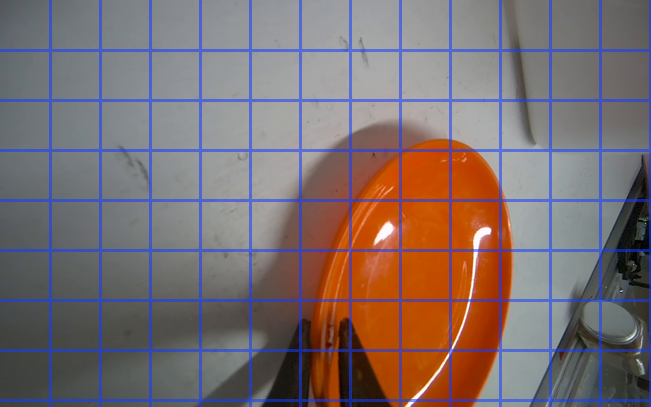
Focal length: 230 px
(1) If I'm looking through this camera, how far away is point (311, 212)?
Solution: 3.7 in
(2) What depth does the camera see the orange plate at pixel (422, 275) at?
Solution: 5.0 in
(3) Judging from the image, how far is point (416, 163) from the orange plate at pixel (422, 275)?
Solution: 2.3 in
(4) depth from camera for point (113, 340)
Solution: 2.6 in
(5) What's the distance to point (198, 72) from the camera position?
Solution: 2.8 in
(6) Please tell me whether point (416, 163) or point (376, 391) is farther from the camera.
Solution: point (416, 163)
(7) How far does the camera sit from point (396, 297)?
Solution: 4.6 in
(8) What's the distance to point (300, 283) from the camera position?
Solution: 3.7 in
